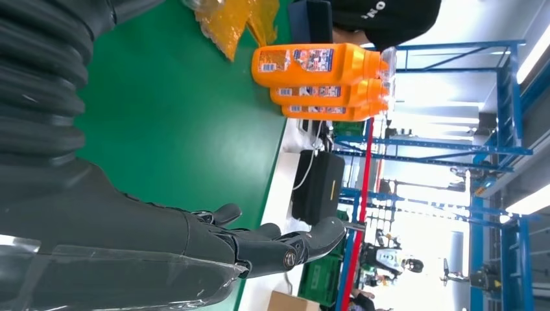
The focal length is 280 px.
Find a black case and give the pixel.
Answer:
[320, 184]

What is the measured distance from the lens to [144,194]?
385mm

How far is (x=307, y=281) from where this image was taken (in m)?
2.317

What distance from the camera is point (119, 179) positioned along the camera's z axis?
0.350 metres

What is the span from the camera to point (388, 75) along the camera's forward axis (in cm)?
56.0
